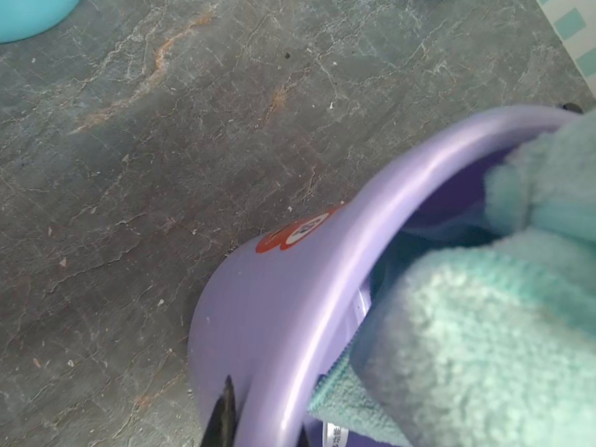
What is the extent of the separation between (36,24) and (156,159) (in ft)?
0.43

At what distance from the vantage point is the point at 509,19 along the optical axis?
19.57 inches

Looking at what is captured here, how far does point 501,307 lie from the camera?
0.217 ft

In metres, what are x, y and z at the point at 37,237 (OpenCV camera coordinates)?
(-0.194, 0.010, 0.223)

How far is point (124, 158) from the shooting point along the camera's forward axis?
0.26 m

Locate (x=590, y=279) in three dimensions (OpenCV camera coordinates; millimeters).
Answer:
(50, 9, 66)

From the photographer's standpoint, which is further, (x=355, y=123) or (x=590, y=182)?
(x=355, y=123)

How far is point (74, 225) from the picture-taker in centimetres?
23.4

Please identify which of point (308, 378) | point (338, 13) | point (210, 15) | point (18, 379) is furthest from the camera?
point (338, 13)

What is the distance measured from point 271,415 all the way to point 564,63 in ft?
2.08

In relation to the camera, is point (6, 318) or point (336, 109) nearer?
point (6, 318)

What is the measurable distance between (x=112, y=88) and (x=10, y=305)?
0.18 meters

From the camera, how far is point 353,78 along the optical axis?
37.0cm

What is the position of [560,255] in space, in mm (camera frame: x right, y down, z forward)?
(47, 6, 69)

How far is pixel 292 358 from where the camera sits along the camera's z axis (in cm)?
6.5

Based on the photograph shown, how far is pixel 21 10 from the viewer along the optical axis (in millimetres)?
221

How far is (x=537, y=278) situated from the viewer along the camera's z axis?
6.7cm

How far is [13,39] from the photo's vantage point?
0.776ft

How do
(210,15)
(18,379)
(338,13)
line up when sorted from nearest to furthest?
1. (18,379)
2. (210,15)
3. (338,13)

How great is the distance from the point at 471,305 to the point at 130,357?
239 millimetres

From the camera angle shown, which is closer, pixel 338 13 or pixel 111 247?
pixel 111 247

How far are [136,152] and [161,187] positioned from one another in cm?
3.5

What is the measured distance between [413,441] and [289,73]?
1.073 ft
